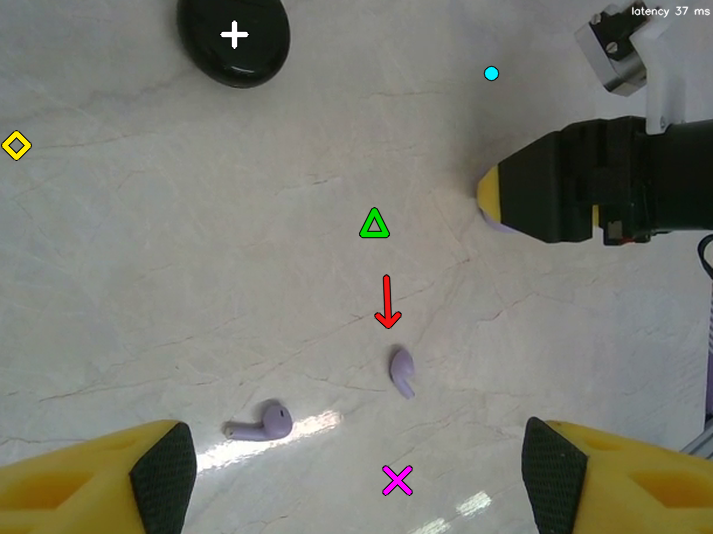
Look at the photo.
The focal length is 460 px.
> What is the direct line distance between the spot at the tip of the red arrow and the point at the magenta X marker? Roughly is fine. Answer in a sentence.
The spot at the tip of the red arrow and the point at the magenta X marker are 0.10 metres apart.
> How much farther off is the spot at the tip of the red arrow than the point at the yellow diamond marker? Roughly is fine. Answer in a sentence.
The spot at the tip of the red arrow is more remote from the camera than the point at the yellow diamond marker by 0.11 metres.
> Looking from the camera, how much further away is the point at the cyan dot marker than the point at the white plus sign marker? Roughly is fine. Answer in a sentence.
The range offset of the point at the cyan dot marker beyond the point at the white plus sign marker is 0.12 metres.
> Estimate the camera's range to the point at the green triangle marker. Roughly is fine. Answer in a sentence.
Along the camera's viewing axis, the point at the green triangle marker is 0.27 metres out.
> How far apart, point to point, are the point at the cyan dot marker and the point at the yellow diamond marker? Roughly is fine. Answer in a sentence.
The direct distance between the point at the cyan dot marker and the point at the yellow diamond marker works out to 0.28 metres.
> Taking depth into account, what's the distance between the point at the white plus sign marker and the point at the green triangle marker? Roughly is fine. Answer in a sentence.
The estimated distance from the point at the green triangle marker to the point at the white plus sign marker is 0.12 metres.
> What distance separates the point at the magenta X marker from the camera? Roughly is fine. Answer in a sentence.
The scene depth at the point at the magenta X marker is 0.29 metres.
